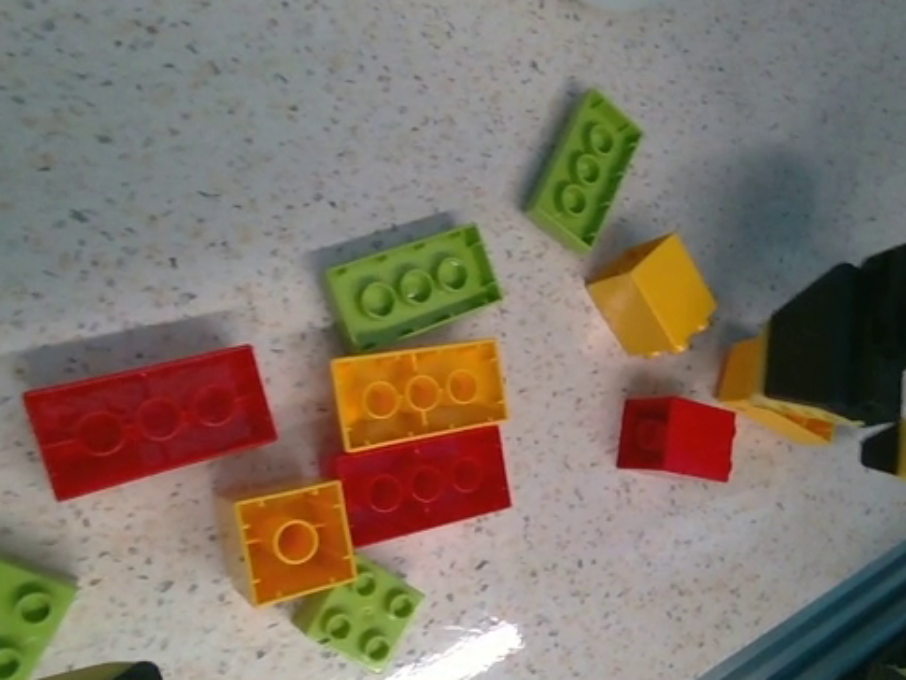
If things can only be pushed rightward in the camera's view, which of the orange brick at x=419, y=393 or the long red brick at x=150, y=419 should be pushed to widen the gap between them?
The orange brick

Laying a cloth over one half of the frame, right or left, which half leaves the long red brick at x=150, y=419 uncovered?
Right

